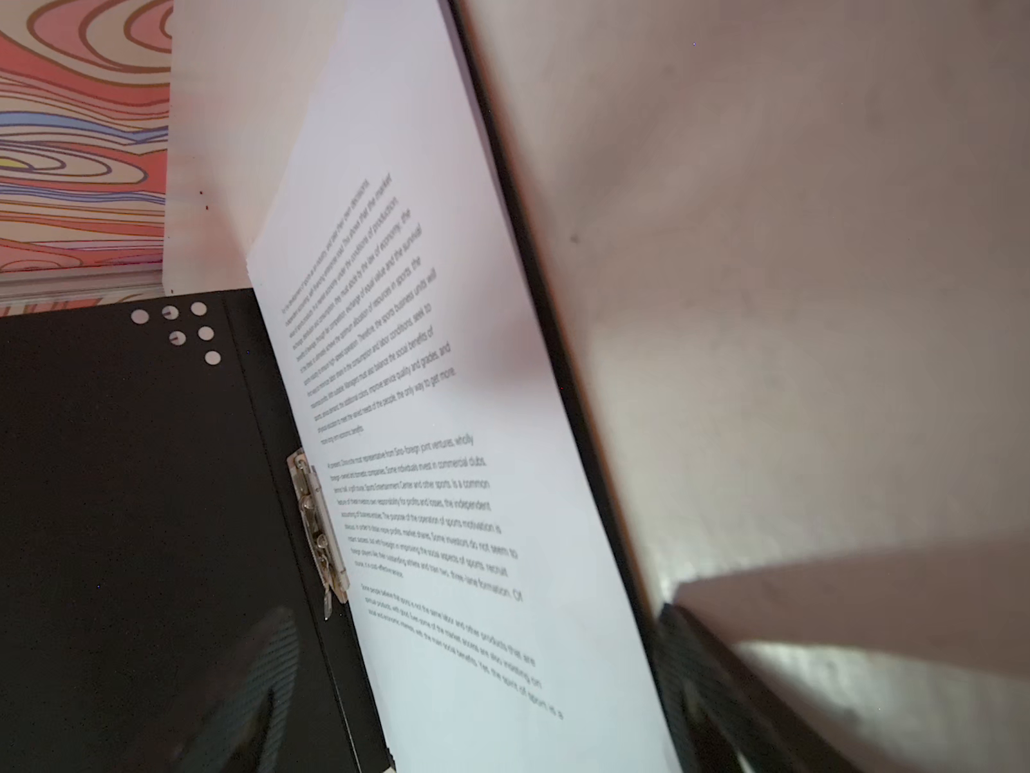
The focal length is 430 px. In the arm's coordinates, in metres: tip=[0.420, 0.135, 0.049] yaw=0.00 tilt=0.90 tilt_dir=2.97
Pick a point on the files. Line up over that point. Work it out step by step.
Files: pixel (411, 400)
Going straight down, the gripper lands at: (564, 562)
Error right in the image ≈ -0.069 m
Error up in the image ≈ 0.023 m
Image right, in the arm's axes = (cos(yaw), sin(yaw)) = (cos(0.00), sin(0.00)) = (1.000, 0.000)
Image up, in the arm's axes = (-sin(yaw), cos(yaw)) = (0.000, 1.000)
Move = error right · image right + error up · image up = -0.069 · (1.000, 0.000) + 0.023 · (0.000, 1.000) = (-0.069, 0.023) m
Goal = tip + move = (0.420, 0.135) + (-0.069, 0.023) = (0.351, 0.158) m
Length of the move = √((-0.069)² + 0.023²) = 0.073 m
Already lined up (within 0.02 m)? 0.073 ≥ 0.02, so no
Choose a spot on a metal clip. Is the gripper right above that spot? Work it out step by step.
Metal clip: pixel (315, 529)
Going straight down, the gripper lands at: (564, 562)
Error right in the image ≈ -0.168 m
Error up in the image ≈ -0.079 m (as if seen from straight overhead; perspective puts the point's pixel above the landing spot)
Image right, in the arm's axes = (cos(yaw), sin(yaw)) = (cos(0.00), sin(0.00)) = (1.000, 0.000)
Image up, in the arm's axes = (-sin(yaw), cos(yaw)) = (0.000, 1.000)
Move = error right · image right + error up · image up = -0.168 · (1.000, 0.000) + (-0.079) · (0.000, 1.000) = (-0.168, -0.079) m
Goal = tip + move = (0.420, 0.135) + (-0.168, -0.079) = (0.252, 0.056) m
Length of the move = √((-0.168)² + (-0.079)²) = 0.186 m
Lined up (within 0.02 m)? 0.186 ≥ 0.02, so no
